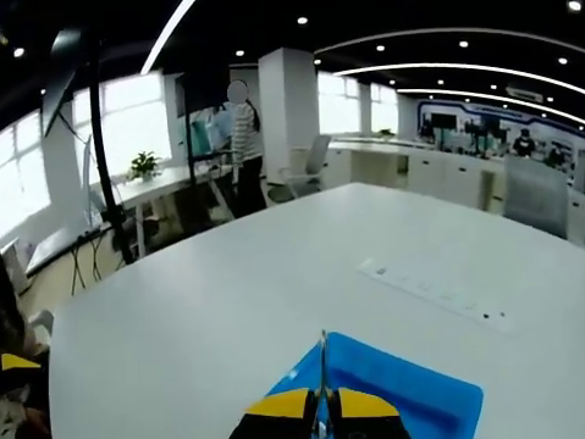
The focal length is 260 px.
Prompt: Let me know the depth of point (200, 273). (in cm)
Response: 49.0 centimeters

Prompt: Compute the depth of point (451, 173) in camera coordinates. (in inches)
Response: 82.7 inches

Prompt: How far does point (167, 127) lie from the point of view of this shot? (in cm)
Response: 362.5 centimeters

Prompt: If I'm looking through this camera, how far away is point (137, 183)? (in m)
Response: 2.366 meters

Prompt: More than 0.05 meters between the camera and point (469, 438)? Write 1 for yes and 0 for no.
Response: 1

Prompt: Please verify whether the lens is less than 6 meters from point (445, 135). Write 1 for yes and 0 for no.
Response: 1

